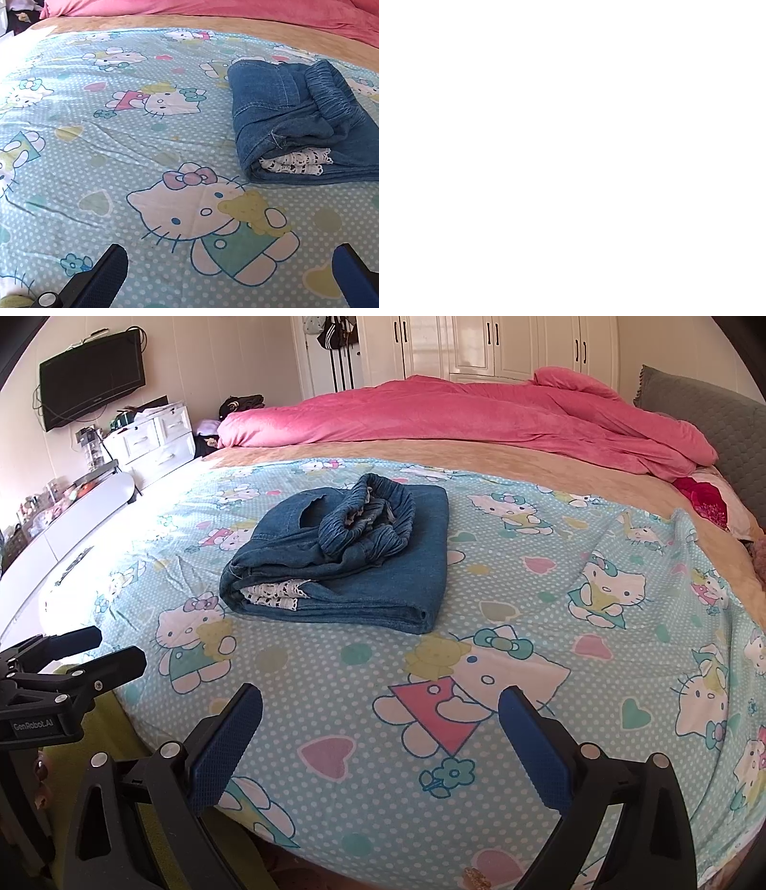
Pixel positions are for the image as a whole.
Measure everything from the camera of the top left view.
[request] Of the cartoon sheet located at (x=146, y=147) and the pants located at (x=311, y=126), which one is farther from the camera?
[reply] the cartoon sheet
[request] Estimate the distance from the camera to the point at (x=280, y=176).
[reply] 210 millimetres
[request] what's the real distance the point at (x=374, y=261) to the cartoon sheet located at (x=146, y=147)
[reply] 231 millimetres
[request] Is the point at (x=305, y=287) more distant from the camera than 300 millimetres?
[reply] no
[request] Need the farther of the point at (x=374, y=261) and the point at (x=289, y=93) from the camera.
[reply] the point at (x=289, y=93)
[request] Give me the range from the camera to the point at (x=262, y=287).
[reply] 147 millimetres
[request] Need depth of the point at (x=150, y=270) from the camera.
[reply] 157 millimetres
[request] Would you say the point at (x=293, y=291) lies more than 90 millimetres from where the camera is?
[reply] yes
